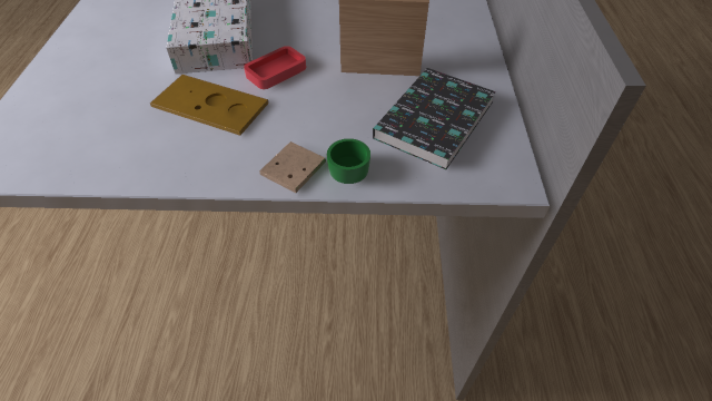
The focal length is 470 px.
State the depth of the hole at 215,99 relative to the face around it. About 5 mm.
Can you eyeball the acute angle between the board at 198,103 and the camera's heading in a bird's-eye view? About 66 degrees.
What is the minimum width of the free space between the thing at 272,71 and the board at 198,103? About 27 mm.
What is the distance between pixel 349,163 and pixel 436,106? About 171 mm.
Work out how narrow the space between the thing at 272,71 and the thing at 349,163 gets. About 201 mm.
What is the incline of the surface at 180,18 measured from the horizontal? About 0 degrees.
